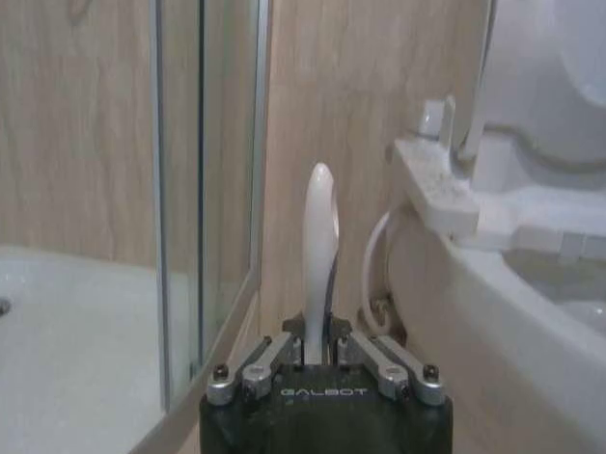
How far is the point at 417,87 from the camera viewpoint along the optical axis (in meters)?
0.81

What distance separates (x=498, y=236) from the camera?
0.48 metres

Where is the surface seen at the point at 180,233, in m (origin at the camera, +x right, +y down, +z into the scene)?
(-0.193, 0.008, 0.491)

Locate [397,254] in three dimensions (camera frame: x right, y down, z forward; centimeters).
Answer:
(21.3, 4.8, 71.2)

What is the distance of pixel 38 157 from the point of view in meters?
0.91

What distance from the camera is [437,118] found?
0.68 metres

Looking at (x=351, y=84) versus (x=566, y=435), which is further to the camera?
(x=351, y=84)

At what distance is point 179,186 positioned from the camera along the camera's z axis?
1.574 feet

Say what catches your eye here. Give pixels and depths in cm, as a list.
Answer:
- brush [320, 247]: 17.3 cm

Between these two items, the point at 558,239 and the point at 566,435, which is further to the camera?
the point at 558,239

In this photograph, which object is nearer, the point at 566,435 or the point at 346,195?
the point at 566,435

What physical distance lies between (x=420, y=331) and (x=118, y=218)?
2.831ft

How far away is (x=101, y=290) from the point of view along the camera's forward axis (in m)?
0.83

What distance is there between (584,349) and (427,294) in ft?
0.83

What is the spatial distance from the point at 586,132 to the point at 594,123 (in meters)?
0.01

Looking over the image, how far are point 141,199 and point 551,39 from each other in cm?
97.3

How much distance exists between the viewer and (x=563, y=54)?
1.505 feet

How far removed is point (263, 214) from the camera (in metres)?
0.90
